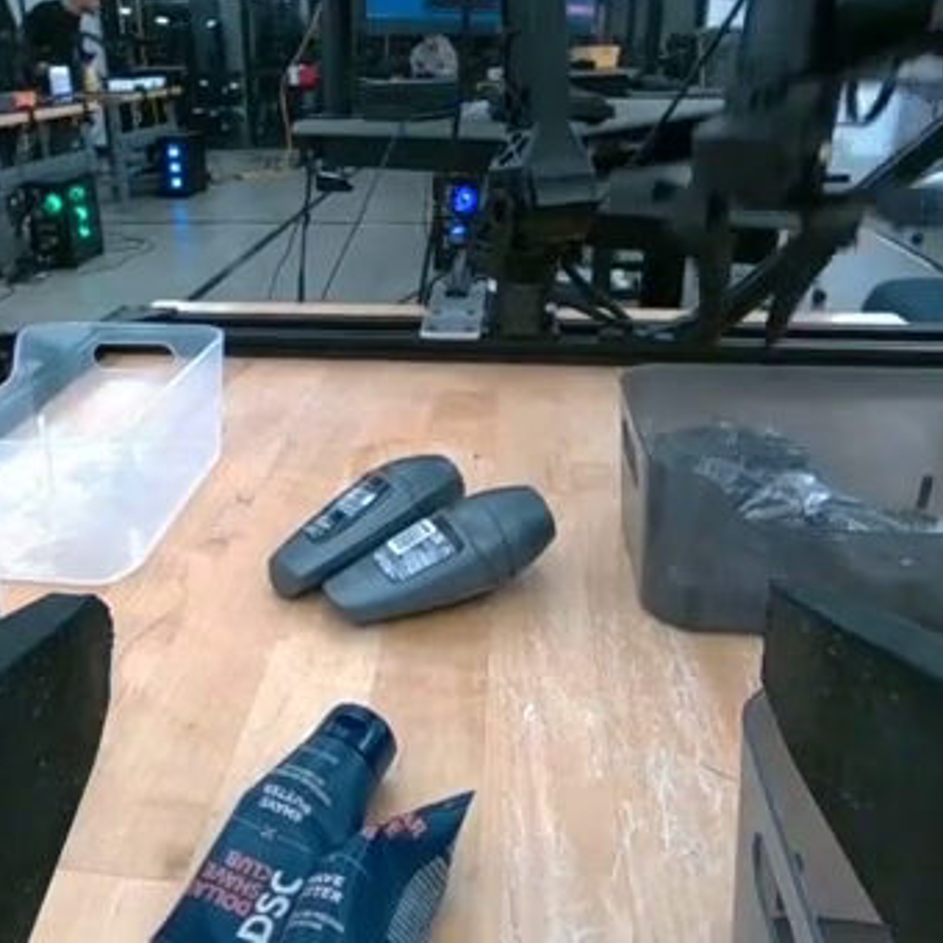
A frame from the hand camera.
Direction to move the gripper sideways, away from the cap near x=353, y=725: right.
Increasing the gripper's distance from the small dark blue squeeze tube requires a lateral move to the right.
